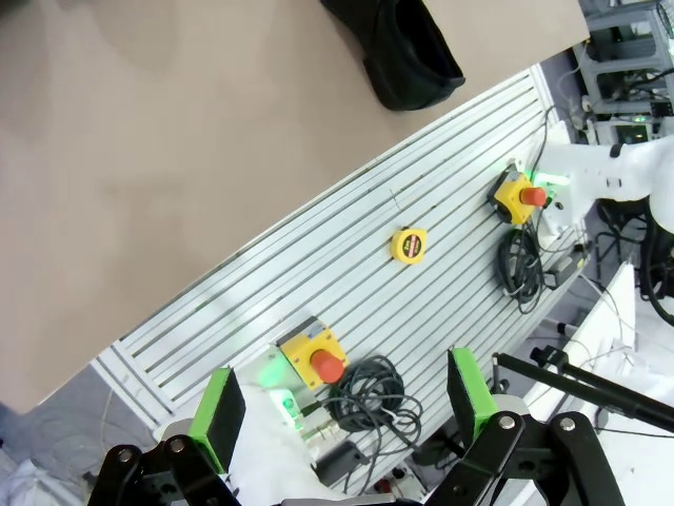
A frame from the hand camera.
**what depth is point (115, 41) at
I need it in m.**
roughly 0.282 m

**Does the camera see point (95, 406) at a greater distance than the yellow tape measure near (409, 244)? Yes or no?**
yes

**Distance, point (504, 423) to the yellow tape measure near (409, 244)? I need it in m.**
roughly 0.540 m

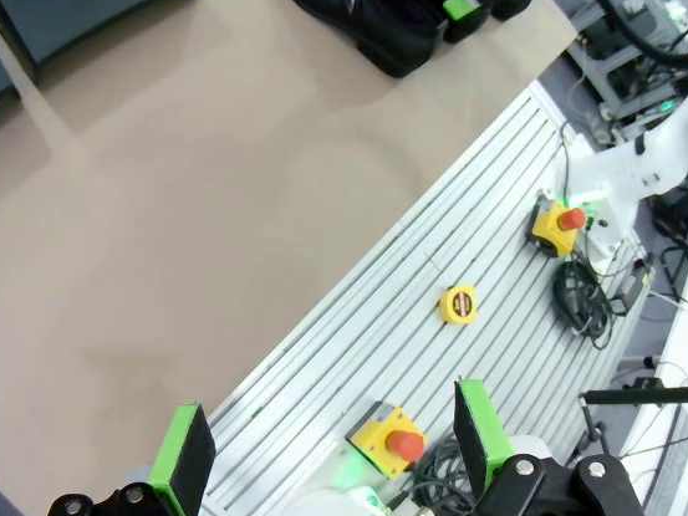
**what depth is the ribbed aluminium rail near (423, 330) at
I need it in m.**
roughly 0.669 m

**Does the camera see point (571, 39) at a greater distance than point (214, 27)? Yes or no?**
yes

**Distance, the ribbed aluminium rail near (423, 330) to point (402, 430)? I need it in m.**
roughly 0.171 m

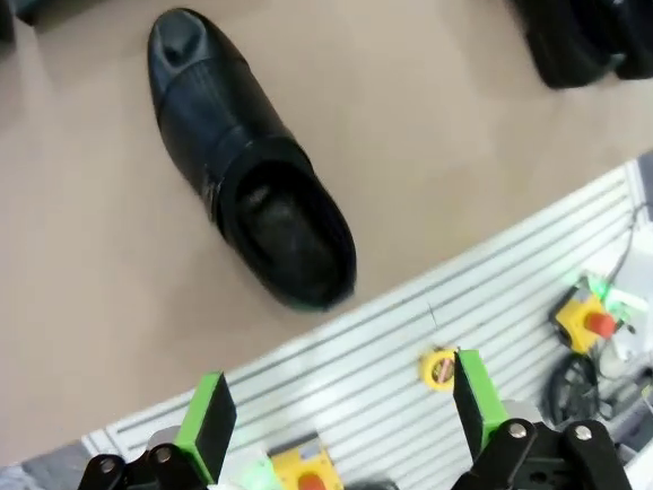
**what depth is point (446, 418) at
I need it in m.**
roughly 0.579 m

**Does the camera see point (166, 480) at a greater distance than the slatted metal rail near (401, 352)? Yes or no?**
no

**Distance, the slatted metal rail near (401, 352) to point (67, 40)? I need it in m.**
roughly 0.545 m

